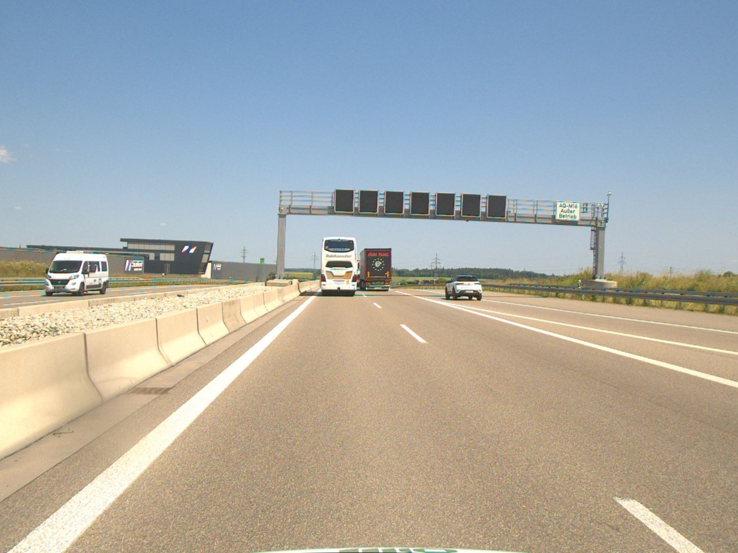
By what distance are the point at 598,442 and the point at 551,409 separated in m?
1.63

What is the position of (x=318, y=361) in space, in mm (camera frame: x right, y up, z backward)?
(-876, -1407, -12936)

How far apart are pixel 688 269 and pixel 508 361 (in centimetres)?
3432

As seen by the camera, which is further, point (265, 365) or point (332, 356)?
point (332, 356)

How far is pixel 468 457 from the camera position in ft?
20.5

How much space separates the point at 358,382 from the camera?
34.4 ft

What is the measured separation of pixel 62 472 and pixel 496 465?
3.37 m

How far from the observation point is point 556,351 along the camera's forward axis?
49.1 feet

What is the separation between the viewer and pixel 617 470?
19.5ft

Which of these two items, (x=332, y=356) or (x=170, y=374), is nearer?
(x=170, y=374)

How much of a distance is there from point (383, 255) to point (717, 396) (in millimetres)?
61489

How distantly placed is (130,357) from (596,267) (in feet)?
161

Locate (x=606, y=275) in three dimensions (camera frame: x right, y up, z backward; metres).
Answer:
(18.06, 0.09, -56.89)

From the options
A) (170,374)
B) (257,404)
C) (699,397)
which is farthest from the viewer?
(170,374)

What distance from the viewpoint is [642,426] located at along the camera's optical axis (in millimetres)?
7616

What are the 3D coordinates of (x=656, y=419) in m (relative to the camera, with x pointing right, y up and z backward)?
(3.05, -1.45, -7.98)

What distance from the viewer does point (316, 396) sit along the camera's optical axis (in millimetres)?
9251

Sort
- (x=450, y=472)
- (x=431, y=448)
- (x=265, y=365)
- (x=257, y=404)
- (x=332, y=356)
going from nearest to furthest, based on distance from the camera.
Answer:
(x=450, y=472) < (x=431, y=448) < (x=257, y=404) < (x=265, y=365) < (x=332, y=356)

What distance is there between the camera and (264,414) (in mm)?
8028

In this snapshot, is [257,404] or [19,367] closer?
[19,367]

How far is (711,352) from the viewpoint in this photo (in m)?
15.0

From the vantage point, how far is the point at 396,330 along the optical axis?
2018 cm

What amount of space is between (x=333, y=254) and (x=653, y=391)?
4173 centimetres
